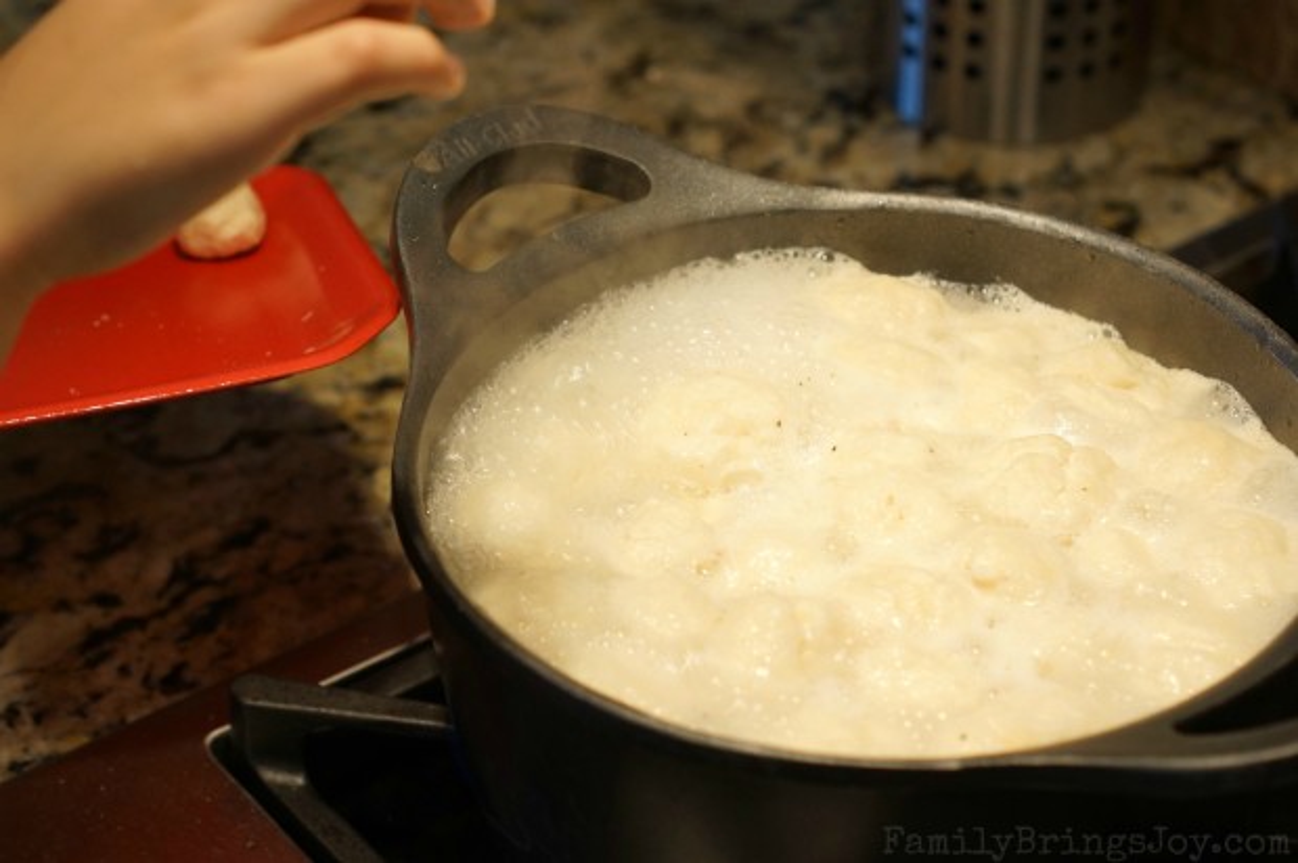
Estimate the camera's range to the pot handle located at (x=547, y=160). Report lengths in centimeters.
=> Approximately 64.5cm.
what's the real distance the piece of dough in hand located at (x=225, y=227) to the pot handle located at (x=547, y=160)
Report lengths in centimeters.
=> Straight line: 16.2cm.
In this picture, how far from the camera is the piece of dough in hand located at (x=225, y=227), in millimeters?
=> 763mm from the camera.
